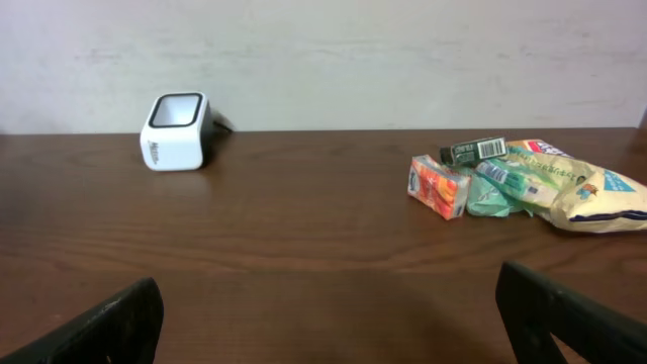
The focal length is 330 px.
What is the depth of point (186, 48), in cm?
55.2
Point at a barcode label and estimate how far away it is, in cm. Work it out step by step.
Location: (493, 148)
Edges: (478, 151), (505, 145)
Size in the image = √((505 − 478)² + (151 − 145)²) = 28 px
Real size ≈ 3.2 cm
Depth = focal length × real size ÷ size in the image = 330 × 3.2 ÷ 28 = 37.7 cm
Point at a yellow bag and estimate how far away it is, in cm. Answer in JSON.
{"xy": [596, 197], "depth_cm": 30.4}
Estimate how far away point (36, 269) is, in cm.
33.1
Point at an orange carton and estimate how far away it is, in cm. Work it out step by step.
Location: (439, 189)
Edges: (409, 173), (465, 202)
Size in the image = √((465 − 409)² + (202 − 173)²) = 63 px
Real size ≈ 7.2 cm
Depth = focal length × real size ÷ size in the image = 330 × 7.2 ÷ 63 = 37.7 cm
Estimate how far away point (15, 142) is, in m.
0.61
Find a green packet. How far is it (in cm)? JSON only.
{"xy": [505, 187], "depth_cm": 35.7}
